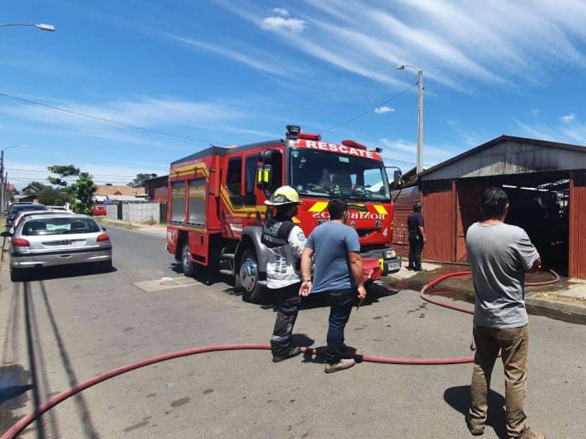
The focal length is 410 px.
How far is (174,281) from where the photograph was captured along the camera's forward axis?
30.8ft

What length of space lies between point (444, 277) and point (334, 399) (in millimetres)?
5652

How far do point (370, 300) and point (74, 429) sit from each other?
504cm

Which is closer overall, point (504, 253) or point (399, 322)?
point (504, 253)

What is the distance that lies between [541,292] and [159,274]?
8.43m

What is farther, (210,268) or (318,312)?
(210,268)

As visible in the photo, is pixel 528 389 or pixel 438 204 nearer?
pixel 528 389

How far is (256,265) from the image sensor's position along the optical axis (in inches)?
276

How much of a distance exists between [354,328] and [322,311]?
1020mm

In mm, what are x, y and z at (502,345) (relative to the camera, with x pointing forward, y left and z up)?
(2815, -1430, -861)

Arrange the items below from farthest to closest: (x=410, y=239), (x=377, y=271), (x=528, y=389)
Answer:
(x=410, y=239), (x=377, y=271), (x=528, y=389)

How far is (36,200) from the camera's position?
67.3m

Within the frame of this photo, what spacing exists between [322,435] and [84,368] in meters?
2.85

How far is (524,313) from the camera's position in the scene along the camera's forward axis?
9.20 feet

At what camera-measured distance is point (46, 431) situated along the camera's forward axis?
10.4 feet

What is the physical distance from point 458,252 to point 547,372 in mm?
7819

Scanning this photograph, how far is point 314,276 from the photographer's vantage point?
160 inches

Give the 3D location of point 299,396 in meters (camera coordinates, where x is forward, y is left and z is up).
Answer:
(3.59, -0.05, -1.54)

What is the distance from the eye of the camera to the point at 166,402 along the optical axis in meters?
3.59

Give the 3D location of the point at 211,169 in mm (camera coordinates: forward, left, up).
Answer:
(8345, 1647, 1015)

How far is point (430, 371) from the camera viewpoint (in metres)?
3.97

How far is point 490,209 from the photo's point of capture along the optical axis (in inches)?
112

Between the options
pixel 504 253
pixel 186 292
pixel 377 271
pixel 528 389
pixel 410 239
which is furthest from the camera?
pixel 410 239
